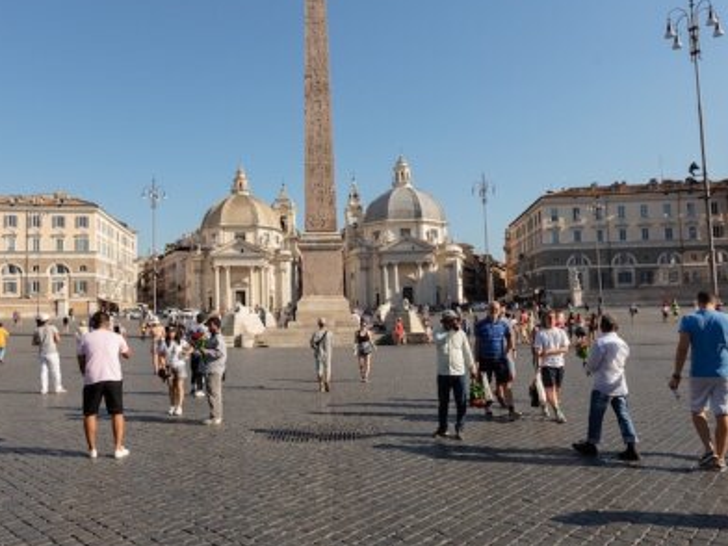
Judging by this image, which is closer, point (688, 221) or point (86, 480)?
point (86, 480)

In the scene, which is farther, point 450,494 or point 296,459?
point 296,459

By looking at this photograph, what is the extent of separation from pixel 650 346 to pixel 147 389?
14.9m

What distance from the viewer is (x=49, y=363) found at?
485 inches

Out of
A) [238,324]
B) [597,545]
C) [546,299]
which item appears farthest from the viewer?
[546,299]

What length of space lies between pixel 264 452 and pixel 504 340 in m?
3.19

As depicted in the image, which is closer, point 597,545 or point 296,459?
point 597,545

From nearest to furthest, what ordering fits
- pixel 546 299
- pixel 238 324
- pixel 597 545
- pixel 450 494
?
pixel 597 545, pixel 450 494, pixel 238 324, pixel 546 299

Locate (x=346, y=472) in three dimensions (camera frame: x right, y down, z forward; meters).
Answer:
(-0.16, 1.72, 6.20)

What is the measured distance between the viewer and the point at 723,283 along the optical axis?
192 ft

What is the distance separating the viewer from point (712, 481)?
18.5 ft

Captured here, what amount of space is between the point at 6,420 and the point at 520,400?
286 inches

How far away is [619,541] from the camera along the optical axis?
171 inches

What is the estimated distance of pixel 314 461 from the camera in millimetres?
6652

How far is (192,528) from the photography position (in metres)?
4.66

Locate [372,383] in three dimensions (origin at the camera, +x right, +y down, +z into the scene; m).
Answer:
(0.15, 2.07, 13.42)

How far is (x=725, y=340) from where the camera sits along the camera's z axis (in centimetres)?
601

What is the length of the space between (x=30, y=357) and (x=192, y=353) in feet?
41.3

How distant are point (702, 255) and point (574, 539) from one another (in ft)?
248

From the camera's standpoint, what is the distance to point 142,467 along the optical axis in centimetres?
646

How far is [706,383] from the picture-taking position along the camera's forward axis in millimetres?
6000

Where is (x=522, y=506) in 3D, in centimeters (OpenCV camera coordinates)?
(112, 165, 511)

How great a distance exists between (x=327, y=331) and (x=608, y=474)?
678 cm
